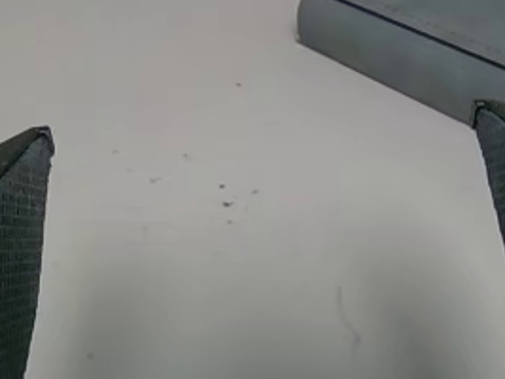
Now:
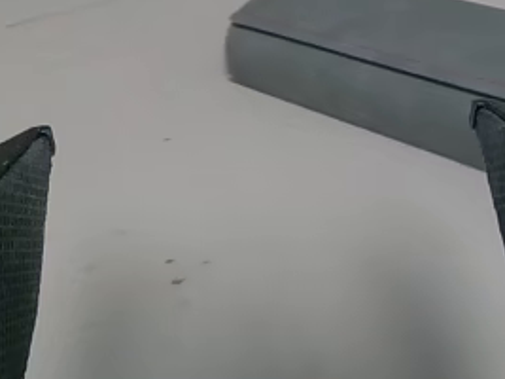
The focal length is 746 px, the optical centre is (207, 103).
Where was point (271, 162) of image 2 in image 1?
[327, 117]
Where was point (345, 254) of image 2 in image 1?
[385, 206]
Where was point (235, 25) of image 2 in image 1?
out of view
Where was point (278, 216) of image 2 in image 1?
[328, 165]
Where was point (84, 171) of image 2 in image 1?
[154, 101]
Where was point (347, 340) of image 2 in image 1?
[377, 277]
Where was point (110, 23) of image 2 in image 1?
out of view
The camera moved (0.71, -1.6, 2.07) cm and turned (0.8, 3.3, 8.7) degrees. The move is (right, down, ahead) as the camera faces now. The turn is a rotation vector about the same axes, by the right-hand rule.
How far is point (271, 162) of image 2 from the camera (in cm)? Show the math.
Match in image 1: (327, 117)
Lens distortion: small
With the camera's turn undone = (327, 117) rotated by (-0.8, -3.3, -8.7) degrees = (285, 112)
Parallax in y = 112 - 162 = -50 px
Pixels from centre = 112 - 103 = 9 px
Depth = (focal length · move down - pixels from centre · move ahead) / parallax = (746 · (-1.6) - 9 · 2.07) / (-50) = (-1193.6 - 18.63) / (-50) = -1212.23 / (-50) = 24.2 cm
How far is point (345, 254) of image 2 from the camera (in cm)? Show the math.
Match in image 1: (385, 206)
Lens distortion: small
With the camera's turn undone = (385, 206) rotated by (-0.8, -3.3, -8.7) degrees = (355, 191)
Parallax in y = 191 - 254 = -63 px
Pixels from centre = 191 - 103 = 88 px
Depth = (focal length · move down - pixels from centre · move ahead) / parallax = (746 · (-1.6) - 88 · 2.07) / (-63) = (-1193.6 - 182.16) / (-63) = -1375.76 / (-63) = 21.8 cm
